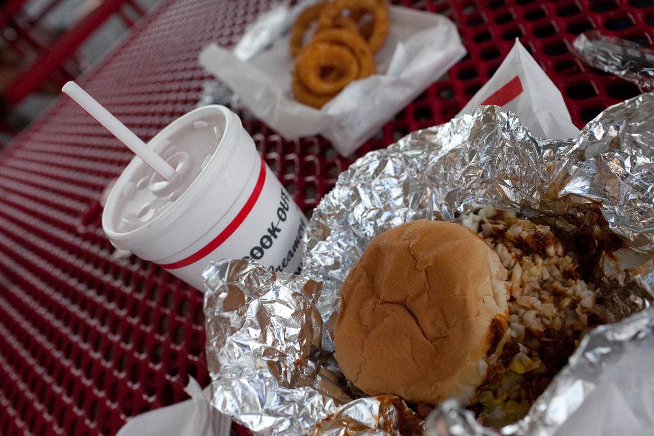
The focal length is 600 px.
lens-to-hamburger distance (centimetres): 29.7
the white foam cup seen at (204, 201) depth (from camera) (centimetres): 34.2
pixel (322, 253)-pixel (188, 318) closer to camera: pixel (322, 253)
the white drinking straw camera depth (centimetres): 34.8
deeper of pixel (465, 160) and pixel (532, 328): pixel (465, 160)
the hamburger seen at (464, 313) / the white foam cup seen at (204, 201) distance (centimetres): 15.5
